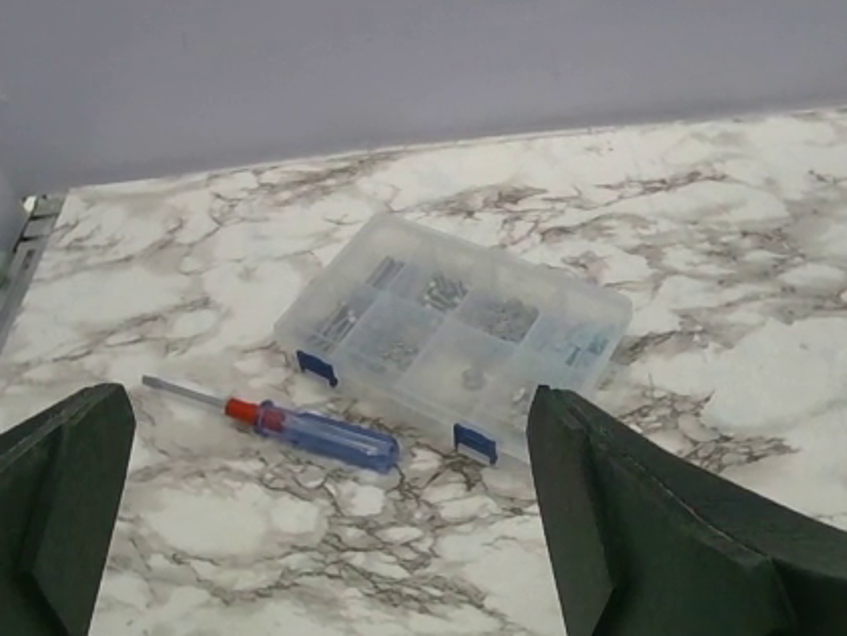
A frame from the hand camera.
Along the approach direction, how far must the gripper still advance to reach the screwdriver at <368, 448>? 6.5 in
